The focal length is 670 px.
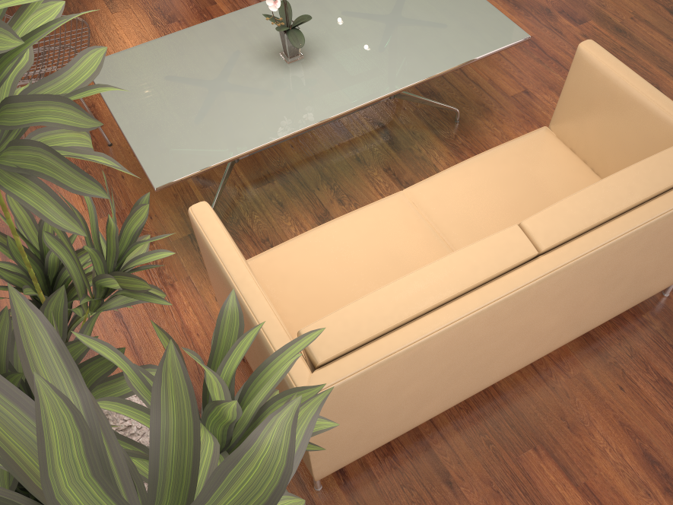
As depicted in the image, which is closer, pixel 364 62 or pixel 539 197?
pixel 539 197

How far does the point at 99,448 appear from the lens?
620 millimetres

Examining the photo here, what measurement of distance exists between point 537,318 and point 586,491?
0.73 meters

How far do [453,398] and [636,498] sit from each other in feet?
2.56

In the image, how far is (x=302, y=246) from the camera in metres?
2.67

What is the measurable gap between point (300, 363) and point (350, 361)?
14cm

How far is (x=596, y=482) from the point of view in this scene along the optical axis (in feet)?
8.02

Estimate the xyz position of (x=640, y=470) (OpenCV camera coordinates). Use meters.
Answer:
(1.15, 0.82, 2.47)

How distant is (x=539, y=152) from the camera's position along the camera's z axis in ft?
9.67

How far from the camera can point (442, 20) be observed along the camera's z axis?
131 inches

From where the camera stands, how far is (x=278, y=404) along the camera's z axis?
1.29m

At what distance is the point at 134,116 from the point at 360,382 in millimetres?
1717

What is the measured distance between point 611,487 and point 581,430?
0.80ft

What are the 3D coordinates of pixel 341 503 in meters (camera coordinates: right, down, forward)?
(0.02, 0.94, 2.44)

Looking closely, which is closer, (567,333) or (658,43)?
(567,333)

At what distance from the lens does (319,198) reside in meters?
3.42

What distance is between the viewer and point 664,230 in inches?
90.0

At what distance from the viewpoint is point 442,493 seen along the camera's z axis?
8.01 feet

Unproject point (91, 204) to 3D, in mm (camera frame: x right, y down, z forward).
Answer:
(-596, -116, 1658)

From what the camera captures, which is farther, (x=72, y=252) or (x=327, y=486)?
(x=327, y=486)

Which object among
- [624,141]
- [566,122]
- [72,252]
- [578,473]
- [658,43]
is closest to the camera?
[72,252]

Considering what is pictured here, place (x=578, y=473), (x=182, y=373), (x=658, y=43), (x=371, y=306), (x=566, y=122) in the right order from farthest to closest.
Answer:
(x=658, y=43) → (x=566, y=122) → (x=578, y=473) → (x=371, y=306) → (x=182, y=373)

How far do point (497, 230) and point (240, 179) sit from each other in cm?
144
